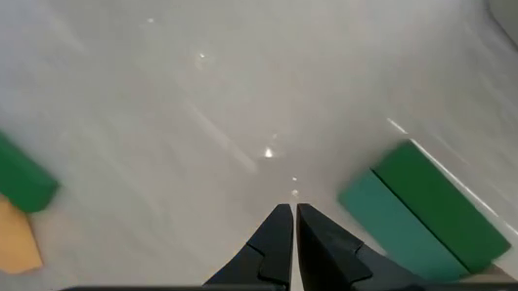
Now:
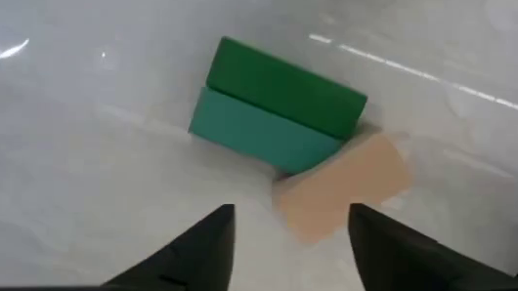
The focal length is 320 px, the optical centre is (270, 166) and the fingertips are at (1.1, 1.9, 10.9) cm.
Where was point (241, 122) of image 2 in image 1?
[385, 213]
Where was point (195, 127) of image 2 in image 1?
[343, 199]
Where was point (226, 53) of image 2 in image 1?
[403, 154]
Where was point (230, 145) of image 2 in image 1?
[365, 226]
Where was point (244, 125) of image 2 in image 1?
[387, 216]
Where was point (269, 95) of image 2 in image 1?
[421, 202]
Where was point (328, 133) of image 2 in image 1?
[459, 259]
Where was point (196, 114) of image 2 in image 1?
[349, 188]
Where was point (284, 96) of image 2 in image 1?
[434, 209]
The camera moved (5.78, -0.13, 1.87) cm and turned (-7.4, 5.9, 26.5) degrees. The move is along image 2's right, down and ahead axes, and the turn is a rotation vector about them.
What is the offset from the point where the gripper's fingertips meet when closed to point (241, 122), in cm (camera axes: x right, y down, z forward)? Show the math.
In image 1: (385, 213)
Lens distortion: small
With the camera's turn undone = (385, 213) rotated by (7.4, -5.9, -26.5) degrees = (349, 125)
Disparity in x = 349 - 241 = 108 px
Pixels from centre = 349 - 270 = 79 px
Depth = (focal length × move right - pixels from centre × move ahead) / disparity = (320 × 5.78 - 79 × 1.87) / 108 = (1849.6 - 147.73) / 108 = 1701.87 / 108 = 15.8 cm
Right of the camera = (x - centre x) × depth / focal length = (241 - 270) × 15.8 / 320 = -1.4 cm
Down from the camera = (y - centre y) × depth / focal length = (122 - 166) × 15.8 / 320 = -2.2 cm
From the fingertips = (right, down, depth) - fingertips = (-1.4, -2.2, 15.8) - (1.1, 1.9, 10.9) = (-2.5, -4.1, 4.9) cm
Would closing now pinch that exact spot? no
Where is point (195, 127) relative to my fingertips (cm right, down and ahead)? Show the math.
In image 1: (343, 199)
Lens distortion: small
With the camera's turn undone = (343, 199) rotated by (7.4, -5.9, -26.5) degrees = (308, 131)
Disparity in x = 308 - 195 = 113 px
Pixels from centre = 308 - 270 = 38 px
Depth = (focal length × move right - pixels from centre × move ahead) / disparity = (320 × 5.78 - 38 × 1.87) / 113 = (1849.6 - 71.06) / 113 = 1778.54 / 113 = 15.7 cm
Right of the camera = (x - centre x) × depth / focal length = (195 - 270) × 15.7 / 320 = -3.7 cm
Down from the camera = (y - centre y) × depth / focal length = (127 - 166) × 15.7 / 320 = -1.9 cm
From the fingertips = (right, down, depth) - fingertips = (-3.7, -1.9, 15.7) - (1.1, 1.9, 10.9) = (-4.8, -3.8, 4.8) cm
Would closing now pinch that exact spot? no
